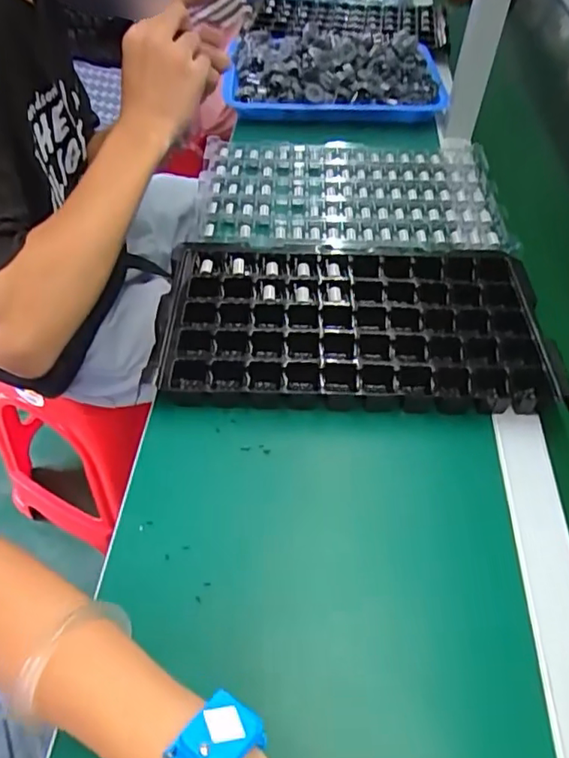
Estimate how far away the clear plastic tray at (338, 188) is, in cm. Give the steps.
Opposite edges: (198, 192), (497, 200)
Real size ~ 36.7 cm
Size in the image = sqrt((497 - 198)**2 + (200 - 192)**2) = 299 px
Focal length ~ 580 px
Depth = focal length * real size / size in the image = 580 * 36.7 / 299 = 71.2 cm
